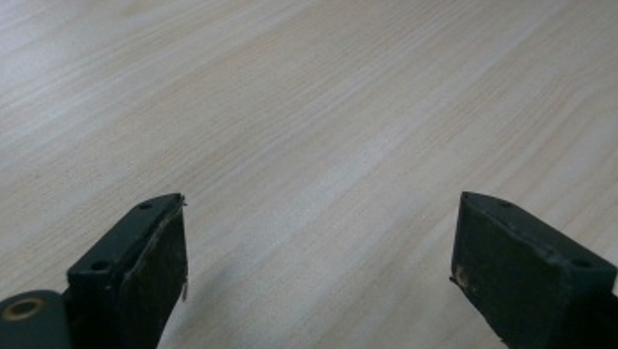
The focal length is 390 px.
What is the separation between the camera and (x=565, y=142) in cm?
15.0

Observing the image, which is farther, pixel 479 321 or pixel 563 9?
pixel 563 9

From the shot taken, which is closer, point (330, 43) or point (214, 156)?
point (214, 156)

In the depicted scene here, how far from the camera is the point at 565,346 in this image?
0.067 meters

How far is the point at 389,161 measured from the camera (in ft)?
0.461

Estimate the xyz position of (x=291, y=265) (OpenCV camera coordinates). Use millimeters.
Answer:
(-6, 28, 118)

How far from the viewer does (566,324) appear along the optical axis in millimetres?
66

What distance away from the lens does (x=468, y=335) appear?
0.110 metres

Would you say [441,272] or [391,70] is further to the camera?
[391,70]

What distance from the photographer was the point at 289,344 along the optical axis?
106 mm

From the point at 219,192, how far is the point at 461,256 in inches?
3.02

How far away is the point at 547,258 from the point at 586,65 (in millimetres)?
145

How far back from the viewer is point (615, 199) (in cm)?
13.7

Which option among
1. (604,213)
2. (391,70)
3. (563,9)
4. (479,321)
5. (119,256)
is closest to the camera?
(119,256)

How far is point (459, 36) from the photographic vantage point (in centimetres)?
17.9

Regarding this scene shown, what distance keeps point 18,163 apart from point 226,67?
8.5cm

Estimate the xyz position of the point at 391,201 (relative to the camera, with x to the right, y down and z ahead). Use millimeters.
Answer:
(28, 9, 132)

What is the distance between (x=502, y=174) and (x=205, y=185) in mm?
104

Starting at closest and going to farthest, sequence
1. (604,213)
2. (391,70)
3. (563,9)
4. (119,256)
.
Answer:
(119,256)
(604,213)
(391,70)
(563,9)

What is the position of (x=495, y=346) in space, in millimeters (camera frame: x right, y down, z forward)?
(52, 48, 109)

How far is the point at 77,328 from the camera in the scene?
6.0 cm

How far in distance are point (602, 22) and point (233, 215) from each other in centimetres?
19.3

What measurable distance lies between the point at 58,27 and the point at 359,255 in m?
0.165
